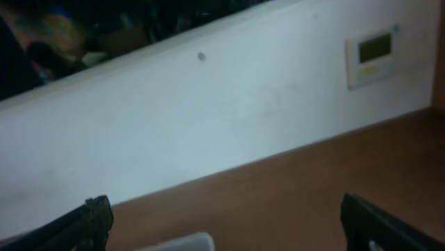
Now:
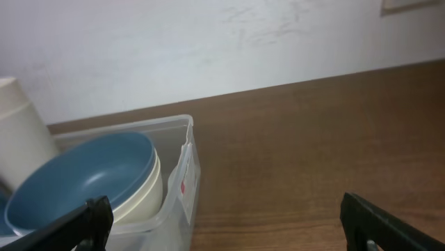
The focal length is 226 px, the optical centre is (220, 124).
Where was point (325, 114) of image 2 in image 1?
[318, 191]
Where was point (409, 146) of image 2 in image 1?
hidden
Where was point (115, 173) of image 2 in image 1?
out of view
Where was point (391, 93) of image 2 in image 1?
[370, 160]
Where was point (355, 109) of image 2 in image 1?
[343, 182]
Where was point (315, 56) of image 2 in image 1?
[300, 127]
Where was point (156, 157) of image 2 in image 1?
out of view
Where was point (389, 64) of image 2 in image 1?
[363, 124]
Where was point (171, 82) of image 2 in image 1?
[174, 165]
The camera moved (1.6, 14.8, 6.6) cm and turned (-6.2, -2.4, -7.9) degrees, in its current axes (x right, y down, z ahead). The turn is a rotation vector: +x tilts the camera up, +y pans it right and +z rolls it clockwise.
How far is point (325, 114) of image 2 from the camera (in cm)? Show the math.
In image 1: (318, 191)
Lens distortion: small
Without the rotation = (318, 191) rotated by (6.2, 2.4, 7.9) degrees = (318, 179)
Shift in y = 179 − 114 = 65 px
Pixels from centre = 179 − 124 = 55 px
Depth = (focal length × move down − pixels from centre × move ahead) / shift = (226 × 14.8 − 55 × 6.6) / 65 = (3344.8 − 363) / 65 = 2981.8 / 65 = 45.9 cm
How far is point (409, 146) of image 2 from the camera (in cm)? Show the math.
In image 1: hidden, so can't triangulate
Estimated depth ≈ 33.5 cm
